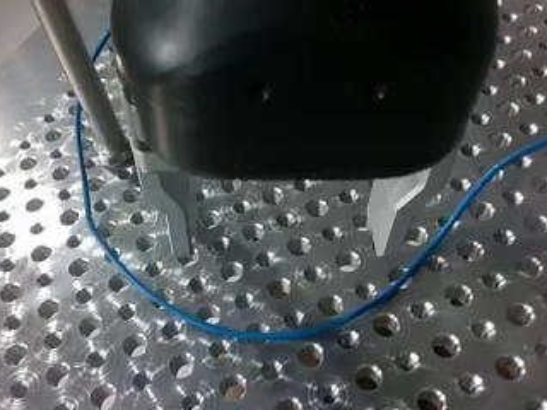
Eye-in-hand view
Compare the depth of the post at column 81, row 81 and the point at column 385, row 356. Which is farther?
post at column 81, row 81
